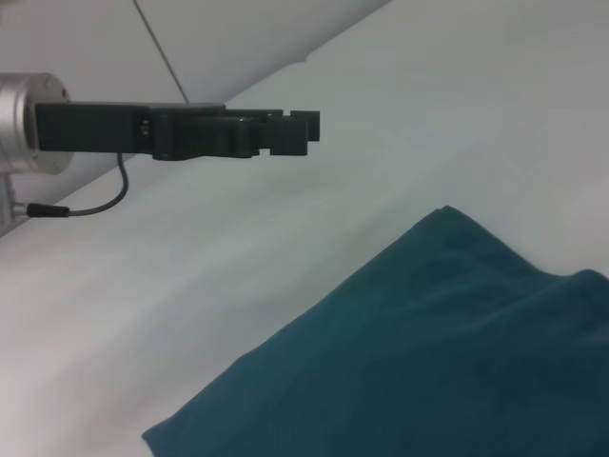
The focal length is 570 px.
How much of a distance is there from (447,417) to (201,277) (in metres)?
0.234

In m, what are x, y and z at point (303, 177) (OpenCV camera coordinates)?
(-0.006, -0.048, 0.515)

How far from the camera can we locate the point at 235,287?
417mm

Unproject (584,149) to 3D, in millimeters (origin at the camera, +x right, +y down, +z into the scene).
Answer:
(187, -56, 396)

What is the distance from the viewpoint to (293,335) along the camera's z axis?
0.345 meters

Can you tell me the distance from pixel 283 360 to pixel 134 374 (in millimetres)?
111

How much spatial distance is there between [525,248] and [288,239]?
0.575 ft

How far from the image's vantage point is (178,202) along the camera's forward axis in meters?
0.570

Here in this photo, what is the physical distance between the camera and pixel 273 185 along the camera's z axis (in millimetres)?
524

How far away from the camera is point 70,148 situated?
0.307 metres

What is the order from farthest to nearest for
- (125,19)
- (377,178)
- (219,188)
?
(125,19) → (219,188) → (377,178)

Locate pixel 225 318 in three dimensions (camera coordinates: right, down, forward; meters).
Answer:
(-0.057, 0.059, 0.392)

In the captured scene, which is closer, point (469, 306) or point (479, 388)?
point (479, 388)

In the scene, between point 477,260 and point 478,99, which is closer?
point 477,260

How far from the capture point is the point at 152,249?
50.9 centimetres

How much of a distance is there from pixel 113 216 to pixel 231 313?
26.4 cm

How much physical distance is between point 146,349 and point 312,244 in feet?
0.451

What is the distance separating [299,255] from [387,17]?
1.589ft

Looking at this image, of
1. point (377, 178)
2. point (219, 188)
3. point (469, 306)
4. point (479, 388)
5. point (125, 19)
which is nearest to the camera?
point (479, 388)

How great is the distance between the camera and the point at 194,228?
0.512 metres

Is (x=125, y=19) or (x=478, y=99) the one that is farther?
(x=125, y=19)

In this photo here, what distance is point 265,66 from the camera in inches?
31.14

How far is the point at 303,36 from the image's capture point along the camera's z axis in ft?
2.636
